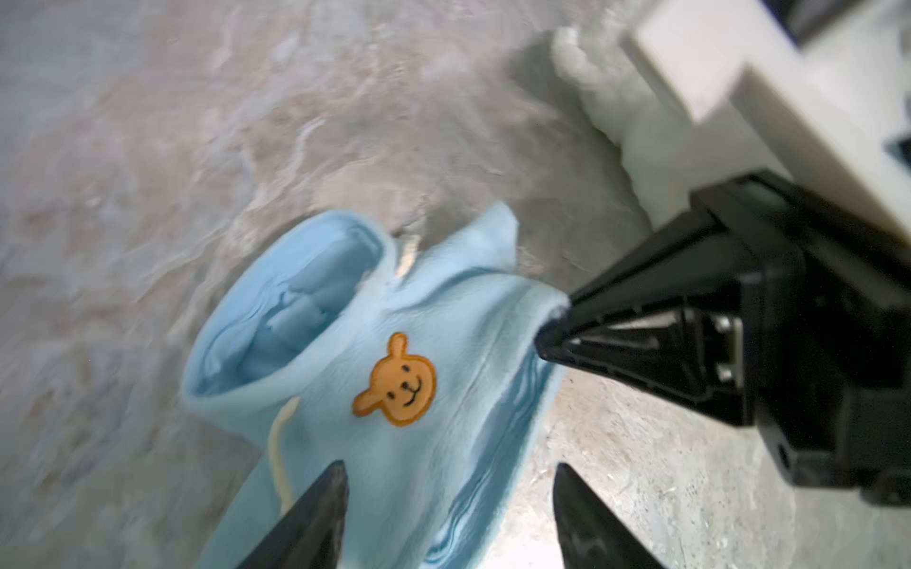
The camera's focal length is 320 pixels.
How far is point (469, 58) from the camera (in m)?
0.30
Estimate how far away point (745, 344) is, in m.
0.10
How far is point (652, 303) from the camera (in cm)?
11.0
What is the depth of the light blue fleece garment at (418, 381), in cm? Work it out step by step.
Real size: about 16.6 cm
Edges: (280, 238), (514, 480)
Apparent size = sqrt((514 - 280)^2 + (480 - 238)^2) = 337 px
Distance from the camera = focal length * real size / apparent size = 320 * 16.6 / 337 = 15.8 cm
